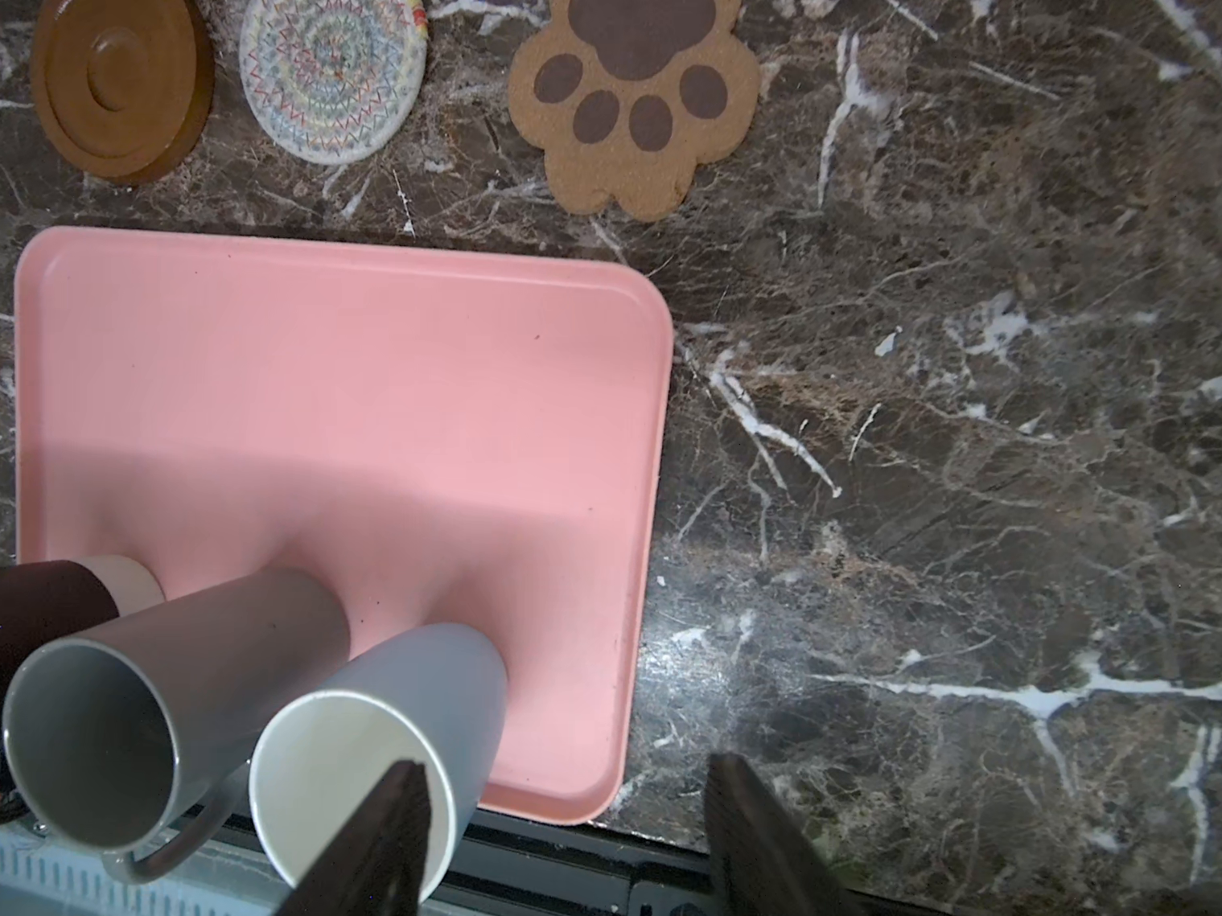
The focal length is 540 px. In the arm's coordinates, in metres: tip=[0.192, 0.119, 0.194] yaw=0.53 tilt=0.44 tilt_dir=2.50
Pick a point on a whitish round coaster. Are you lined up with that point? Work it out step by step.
Whitish round coaster: at (330, 55)
Going straight down, the gripper lands at: (634, 564)
Offset right in the image ≈ -0.160 m
Offset up in the image ≈ 0.242 m
Image right, in the arm's axes = (cos(yaw), sin(yaw)) = (cos(0.53), sin(0.53)) = (0.863, 0.506)
Image up, in the arm's axes = (-sin(yaw), cos(yaw)) = (-0.506, 0.863)
Move = offset right · image right + offset up · image up = -0.160 · (0.863, 0.506) + 0.242 · (-0.506, 0.863) = (-0.261, 0.128) m
Target = tip + move = (0.192, 0.119) + (-0.261, 0.128) = (-0.069, 0.247) m
Length of the move = √((-0.261)² + 0.128²) = 0.291 m
Lined up (within 0.02 m)? 0.291 ≥ 0.02, so no
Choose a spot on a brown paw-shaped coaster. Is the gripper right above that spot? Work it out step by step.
Brown paw-shaped coaster: at (635, 82)
Going straight down, the gripper lands at: (634, 564)
Offset right in the image ≈ -0.002 m
Offset up in the image ≈ 0.216 m
Image right, in the arm's axes = (cos(yaw), sin(yaw)) = (cos(0.53), sin(0.53)) = (0.863, 0.506)
Image up, in the arm's axes = (-sin(yaw), cos(yaw)) = (-0.506, 0.863)
Move = offset right · image right + offset up · image up = -0.002 · (0.863, 0.506) + 0.216 · (-0.506, 0.863) = (-0.111, 0.185) m
Target = tip + move = (0.192, 0.119) + (-0.111, 0.185) = (0.081, 0.304) m
Length of the move = √((-0.111)² + 0.185²) = 0.216 m
Lined up (within 0.02 m)? 0.216 ≥ 0.02, so no
